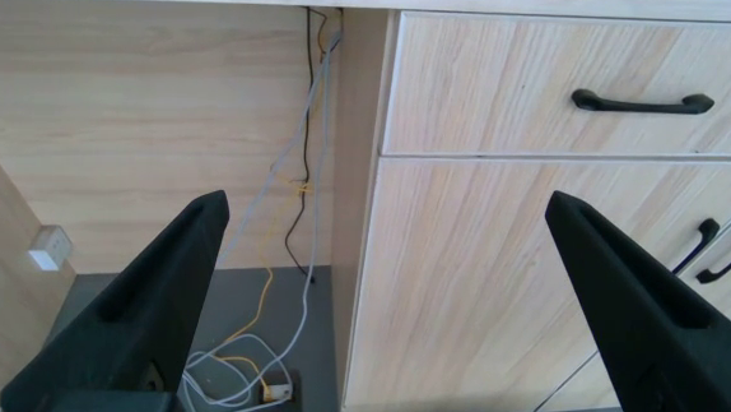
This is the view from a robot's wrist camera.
Is the surface at (64,273) more than 190 centimeters from where the picture was taken?
Answer: no
Now determine: the surface at (289,337) or the surface at (19,106), which is farther from the camera?
Answer: The surface at (289,337) lies farther out.
The surface at (180,82) is how far from the camera?
Answer: Roughly 86.0 centimeters from the viewpoint.
What's the z-distance of the surface at (288,355) from the camera?
Answer: Close to 111.2 centimeters.
Need depth of the surface at (138,128) from the camera.
Answer: Roughly 92.4 centimeters.
Estimate the camera's range to the surface at (266,267).
Answer: It's 128.0 centimeters away.
